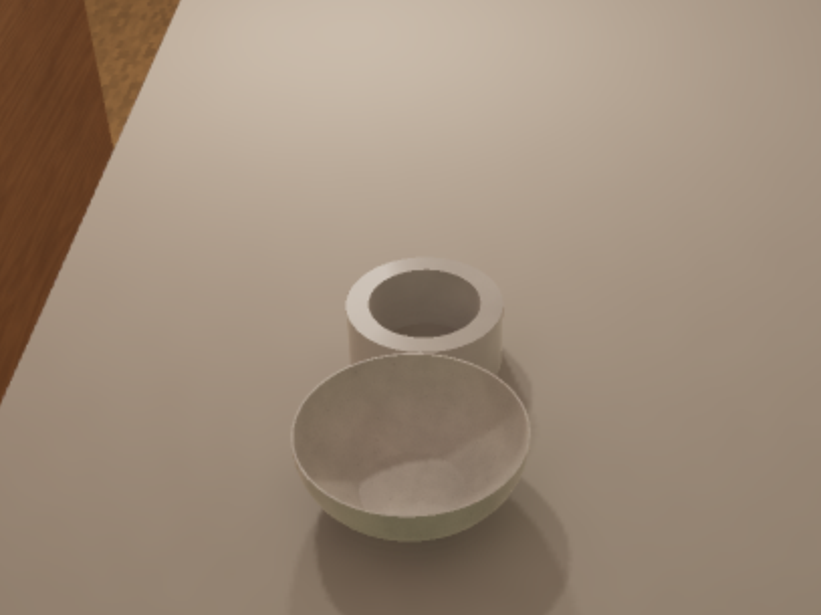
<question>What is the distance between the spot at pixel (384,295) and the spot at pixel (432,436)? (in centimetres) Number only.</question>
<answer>12</answer>
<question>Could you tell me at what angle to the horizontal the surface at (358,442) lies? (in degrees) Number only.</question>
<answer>37</answer>
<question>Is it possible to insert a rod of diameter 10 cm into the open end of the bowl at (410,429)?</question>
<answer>yes</answer>
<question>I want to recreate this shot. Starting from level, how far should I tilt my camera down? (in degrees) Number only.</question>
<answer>37</answer>
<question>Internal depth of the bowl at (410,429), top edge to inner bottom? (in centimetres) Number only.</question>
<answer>5</answer>
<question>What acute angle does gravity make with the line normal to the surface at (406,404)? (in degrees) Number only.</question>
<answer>49</answer>
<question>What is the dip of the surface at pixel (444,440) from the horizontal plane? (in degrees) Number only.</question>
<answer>33</answer>
